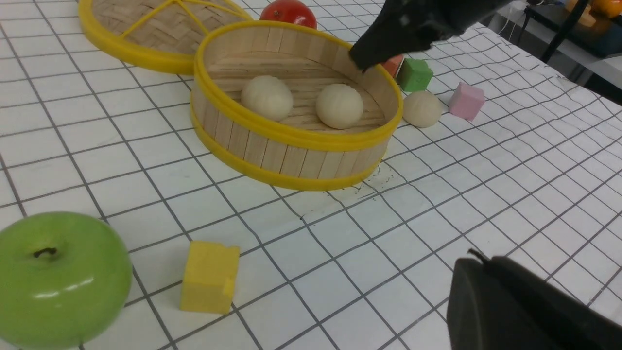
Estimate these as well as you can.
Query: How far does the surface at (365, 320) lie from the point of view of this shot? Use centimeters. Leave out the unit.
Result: 34
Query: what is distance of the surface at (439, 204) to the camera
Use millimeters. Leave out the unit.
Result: 468
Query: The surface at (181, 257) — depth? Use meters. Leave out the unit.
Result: 0.34
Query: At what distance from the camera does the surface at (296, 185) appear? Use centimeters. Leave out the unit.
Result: 42
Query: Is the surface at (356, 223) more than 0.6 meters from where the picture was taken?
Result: no
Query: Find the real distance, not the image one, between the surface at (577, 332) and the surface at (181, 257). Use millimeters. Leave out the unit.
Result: 294
